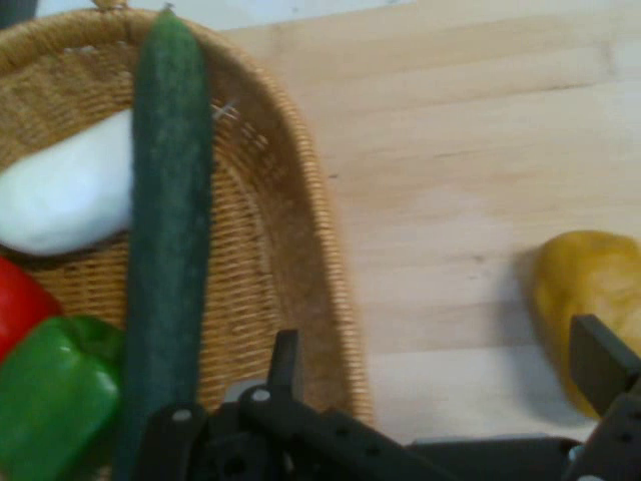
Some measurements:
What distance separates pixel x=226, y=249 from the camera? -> Approximately 0.348 metres.
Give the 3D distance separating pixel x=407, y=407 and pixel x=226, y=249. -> Approximately 0.133 metres.
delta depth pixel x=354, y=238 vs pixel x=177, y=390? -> Approximately 0.071 metres.
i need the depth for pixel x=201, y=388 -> Approximately 0.333 metres.
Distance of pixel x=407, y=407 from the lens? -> Approximately 0.321 metres.
